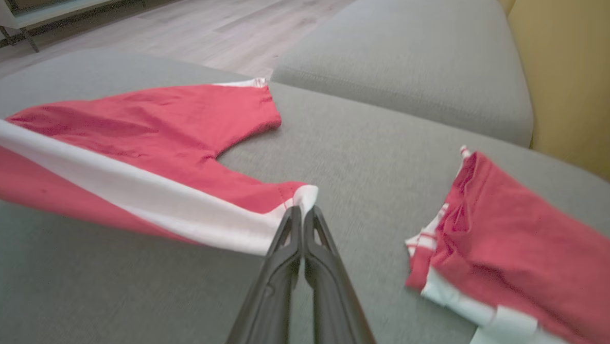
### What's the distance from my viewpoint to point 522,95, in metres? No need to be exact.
I'd say 0.51 metres.

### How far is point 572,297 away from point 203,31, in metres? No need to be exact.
I get 2.02 metres.

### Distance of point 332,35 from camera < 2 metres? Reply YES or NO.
YES.

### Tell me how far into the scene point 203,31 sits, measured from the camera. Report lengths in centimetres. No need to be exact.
It's 170 centimetres away.

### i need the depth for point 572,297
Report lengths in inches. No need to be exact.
Roughly 6 inches from the viewpoint.

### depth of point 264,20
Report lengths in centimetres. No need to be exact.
About 188 centimetres.

